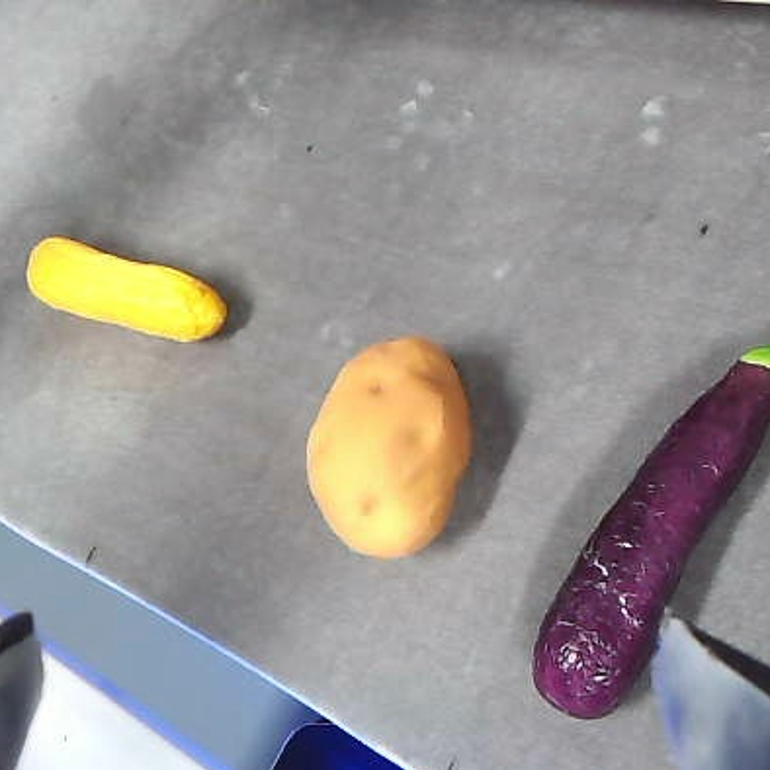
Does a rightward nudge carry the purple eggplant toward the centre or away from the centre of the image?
away from the centre

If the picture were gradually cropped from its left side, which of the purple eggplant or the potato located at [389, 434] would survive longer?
the purple eggplant

